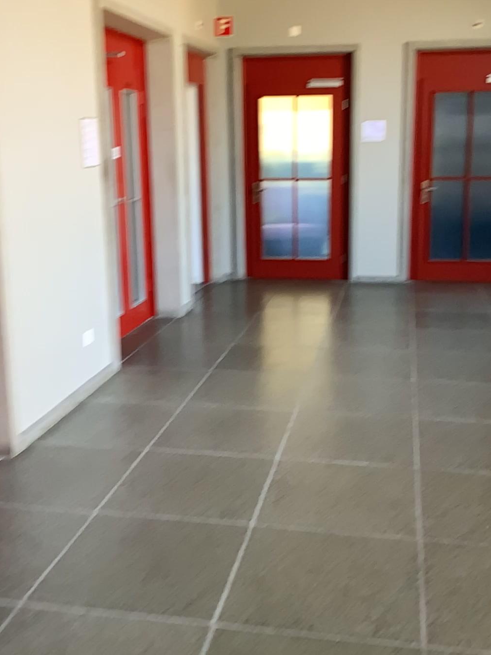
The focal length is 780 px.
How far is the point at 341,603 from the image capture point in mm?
2737

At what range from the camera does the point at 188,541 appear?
3157 millimetres

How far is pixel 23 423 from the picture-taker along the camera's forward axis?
4123 mm

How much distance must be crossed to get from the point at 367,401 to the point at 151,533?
6.02 ft

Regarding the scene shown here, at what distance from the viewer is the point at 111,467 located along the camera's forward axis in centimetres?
383

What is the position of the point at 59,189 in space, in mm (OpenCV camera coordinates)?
(-1069, -796, 4468)

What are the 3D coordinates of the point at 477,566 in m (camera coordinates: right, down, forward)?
(0.87, 0.89, 2.95)

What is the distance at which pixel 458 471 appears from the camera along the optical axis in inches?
146

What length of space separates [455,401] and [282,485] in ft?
4.87

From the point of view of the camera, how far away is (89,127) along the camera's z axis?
192 inches

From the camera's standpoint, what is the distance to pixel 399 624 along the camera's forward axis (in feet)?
8.59

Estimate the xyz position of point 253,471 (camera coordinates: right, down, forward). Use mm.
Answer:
(41, 684, 3761)

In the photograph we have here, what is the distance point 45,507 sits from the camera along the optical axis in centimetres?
344

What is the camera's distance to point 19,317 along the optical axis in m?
3.99
